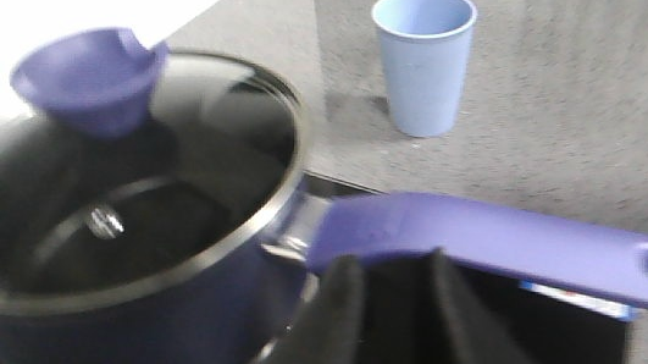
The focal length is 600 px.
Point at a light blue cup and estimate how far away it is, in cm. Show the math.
Pixel: (424, 23)
Opposite edges: (382, 62), (466, 62)
Apparent size = 466 - 382 = 84 px
Physical size ≈ 6.8 cm
Depth = focal length × physical size / apparent size = 600 × 6.8 / 84 = 48.6 cm
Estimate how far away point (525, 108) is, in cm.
56.2
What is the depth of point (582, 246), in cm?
17.7
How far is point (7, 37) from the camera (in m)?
0.486
